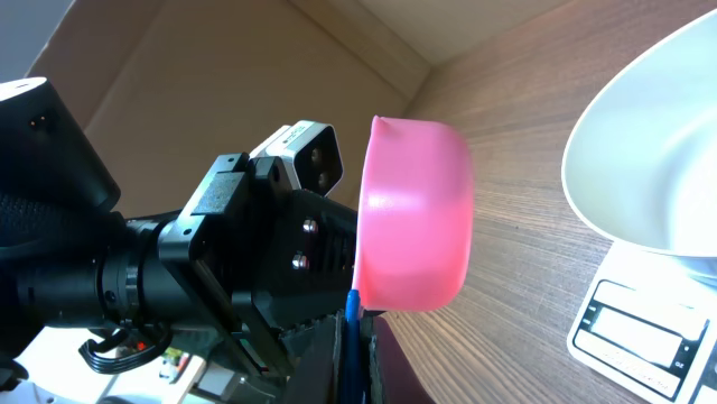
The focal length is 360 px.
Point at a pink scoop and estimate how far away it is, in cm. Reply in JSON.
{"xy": [417, 184], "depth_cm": 11.4}
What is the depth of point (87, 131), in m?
0.77
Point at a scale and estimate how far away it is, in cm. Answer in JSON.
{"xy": [643, 331], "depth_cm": 23.2}
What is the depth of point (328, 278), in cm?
14.9
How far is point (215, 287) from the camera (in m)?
0.14
